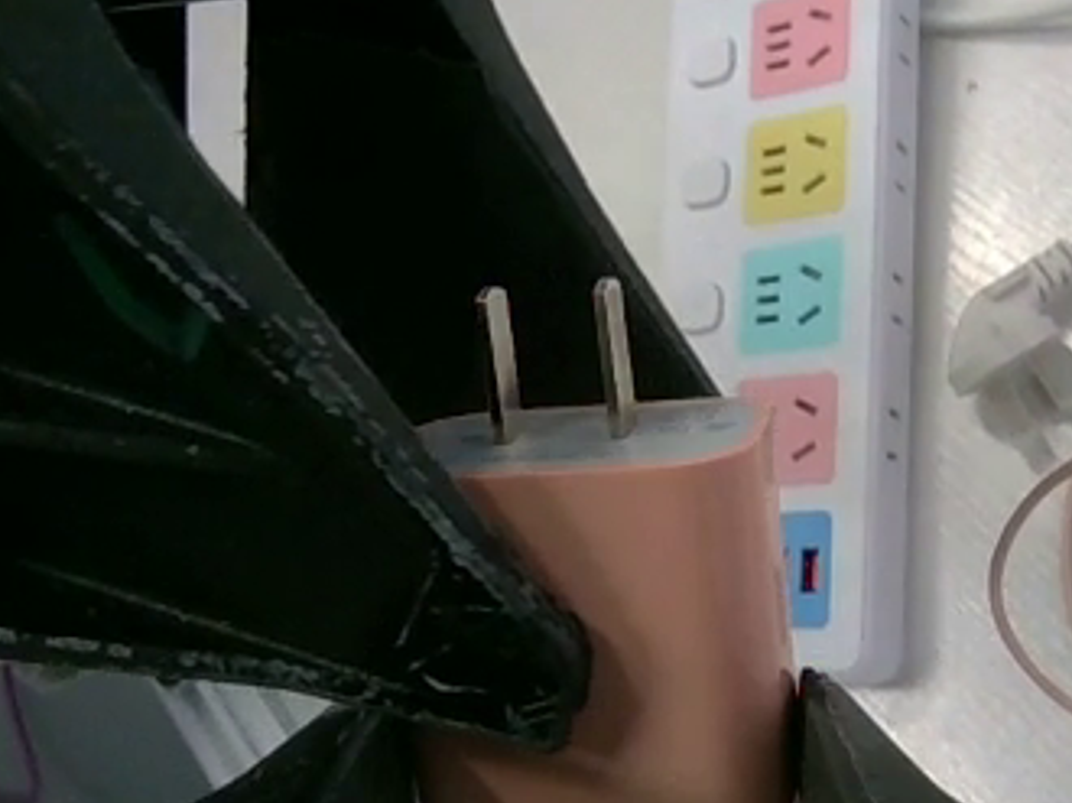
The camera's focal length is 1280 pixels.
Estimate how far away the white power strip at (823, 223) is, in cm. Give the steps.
Actual size: about 7.8 cm
Endpoints: (669, 220), (912, 226)
Size in pixels = sqrt((912 - 669)^2 + (226 - 220)^2) = 243 px
Depth = focal length * actual size / size in pixels = 1280 * 7.8 / 243 = 41.1 cm
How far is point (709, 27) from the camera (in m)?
0.42
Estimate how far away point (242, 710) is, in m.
0.52
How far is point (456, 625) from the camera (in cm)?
11.9
